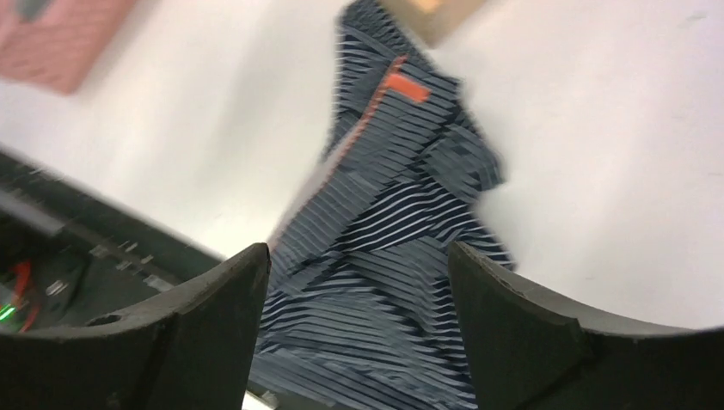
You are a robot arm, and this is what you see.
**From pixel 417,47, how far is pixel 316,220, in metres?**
0.163m

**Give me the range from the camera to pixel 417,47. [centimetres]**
30.4cm

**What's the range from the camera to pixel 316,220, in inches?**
11.7in

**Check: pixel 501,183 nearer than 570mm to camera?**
Yes

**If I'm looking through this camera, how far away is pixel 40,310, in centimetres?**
35.3cm

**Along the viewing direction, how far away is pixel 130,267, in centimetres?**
34.4cm

